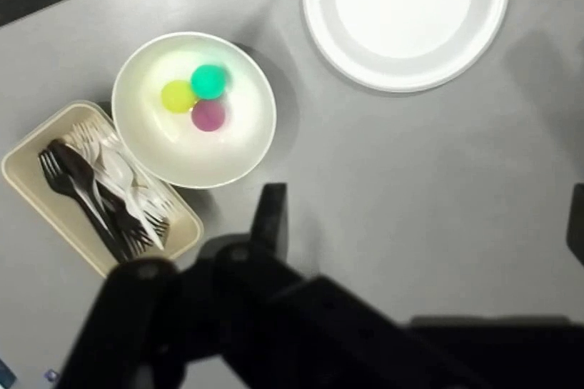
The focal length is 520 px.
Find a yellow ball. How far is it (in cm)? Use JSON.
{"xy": [178, 96], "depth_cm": 59.5}
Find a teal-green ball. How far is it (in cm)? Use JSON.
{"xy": [208, 83], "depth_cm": 58.5}
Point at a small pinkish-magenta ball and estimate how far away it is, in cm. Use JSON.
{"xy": [208, 116], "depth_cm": 59.4}
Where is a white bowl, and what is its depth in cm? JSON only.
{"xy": [186, 160], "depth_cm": 61.1}
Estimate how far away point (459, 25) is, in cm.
59.7
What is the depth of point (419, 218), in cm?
67.6
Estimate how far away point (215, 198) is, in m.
0.671
